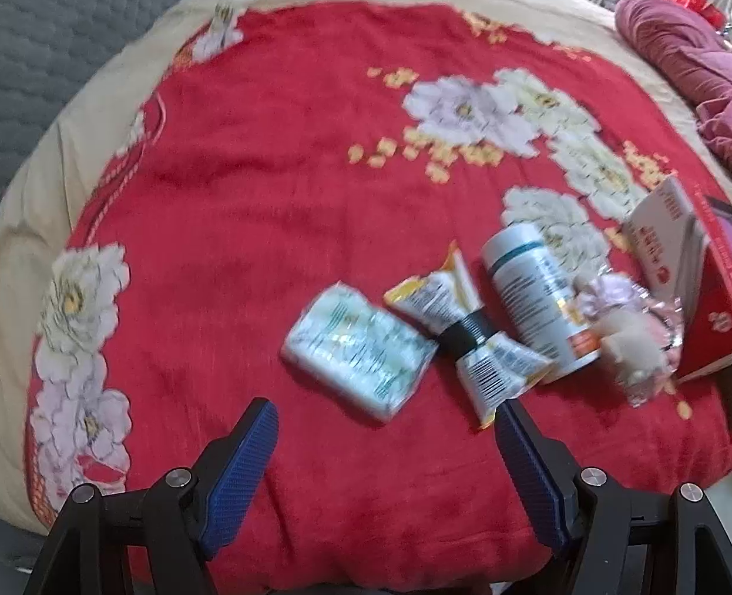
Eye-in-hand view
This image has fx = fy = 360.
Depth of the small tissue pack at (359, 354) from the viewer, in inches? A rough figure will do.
8 inches

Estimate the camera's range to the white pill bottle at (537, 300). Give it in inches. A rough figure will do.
9 inches

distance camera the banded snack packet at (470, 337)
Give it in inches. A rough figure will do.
8 inches

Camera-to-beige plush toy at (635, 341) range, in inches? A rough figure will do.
8 inches

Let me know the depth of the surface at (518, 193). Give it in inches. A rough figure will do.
12 inches

